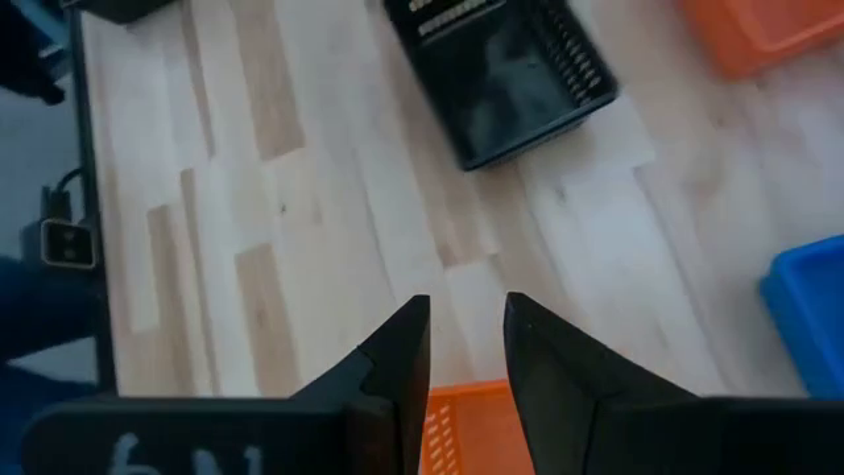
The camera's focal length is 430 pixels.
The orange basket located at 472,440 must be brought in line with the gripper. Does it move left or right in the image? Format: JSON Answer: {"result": "left"}
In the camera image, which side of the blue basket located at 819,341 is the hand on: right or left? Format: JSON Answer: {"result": "left"}
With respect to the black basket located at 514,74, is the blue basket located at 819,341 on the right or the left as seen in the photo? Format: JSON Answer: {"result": "right"}
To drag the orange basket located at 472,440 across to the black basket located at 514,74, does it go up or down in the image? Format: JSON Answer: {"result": "up"}
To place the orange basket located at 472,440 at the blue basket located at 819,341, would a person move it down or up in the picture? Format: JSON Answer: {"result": "up"}
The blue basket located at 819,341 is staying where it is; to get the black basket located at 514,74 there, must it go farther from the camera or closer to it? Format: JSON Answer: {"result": "closer"}
